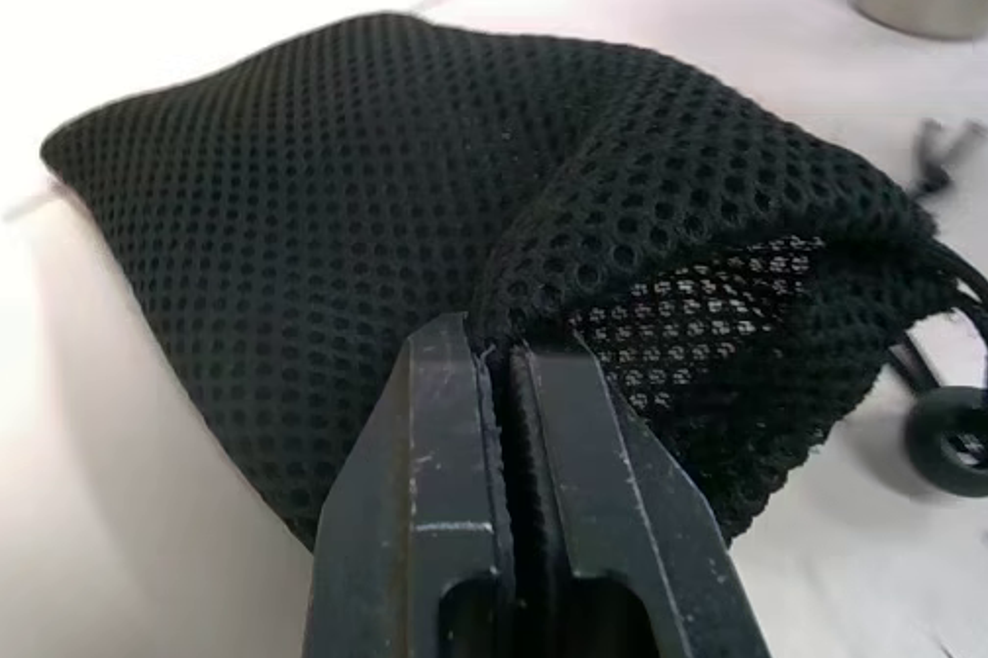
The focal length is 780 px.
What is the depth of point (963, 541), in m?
0.109
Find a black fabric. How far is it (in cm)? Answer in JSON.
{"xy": [379, 175], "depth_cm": 13.6}
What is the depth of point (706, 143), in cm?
10.0
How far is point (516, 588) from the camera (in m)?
0.062
